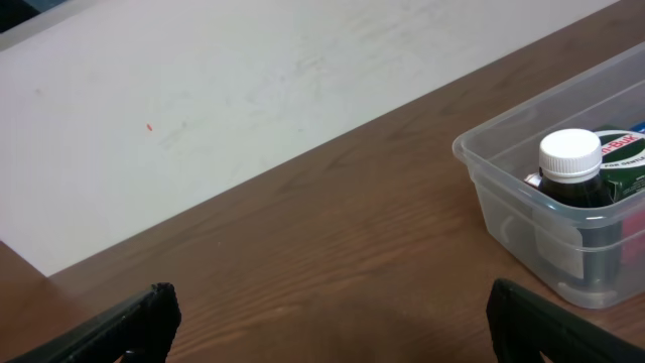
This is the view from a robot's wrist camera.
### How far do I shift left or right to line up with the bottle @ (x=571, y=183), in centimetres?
About 15.0 centimetres right, I think.

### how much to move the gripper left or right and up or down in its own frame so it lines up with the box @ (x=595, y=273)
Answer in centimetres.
It's 17.1 centimetres right and 6.9 centimetres down.

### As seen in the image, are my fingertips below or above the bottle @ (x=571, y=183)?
In the image, the fingertips are below the bottle @ (x=571, y=183).

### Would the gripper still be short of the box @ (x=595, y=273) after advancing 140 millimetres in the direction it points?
Nope

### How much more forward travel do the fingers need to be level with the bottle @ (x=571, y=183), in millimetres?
106 millimetres in the pointing direction.

